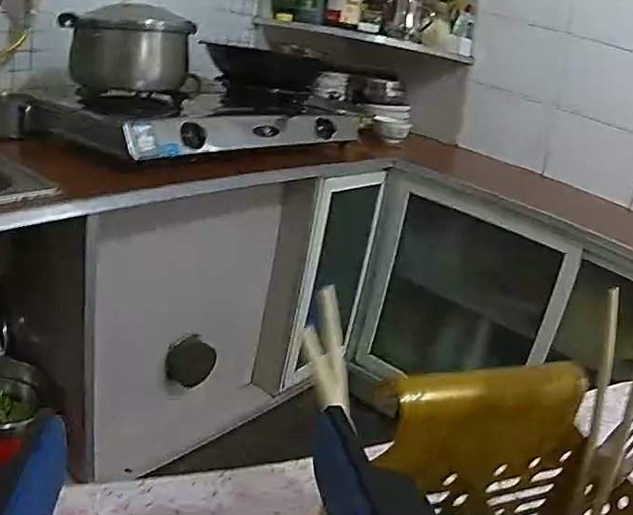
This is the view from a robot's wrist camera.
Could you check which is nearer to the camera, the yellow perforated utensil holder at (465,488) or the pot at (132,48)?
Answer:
the yellow perforated utensil holder
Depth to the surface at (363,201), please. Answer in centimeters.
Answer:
147.5 centimetres
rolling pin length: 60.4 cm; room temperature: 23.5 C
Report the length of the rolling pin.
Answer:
The rolling pin is 60.4 cm long.
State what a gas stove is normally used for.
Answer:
It is normally used for heating and cooking food.
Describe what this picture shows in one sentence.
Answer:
A kitchen corner with a lidded metal pot and a dark pan on a two-burner stove, a brown countertop above glass-fronted cabinets, and a yellow-brown perforated object in the foreground near a gripper's fingers.
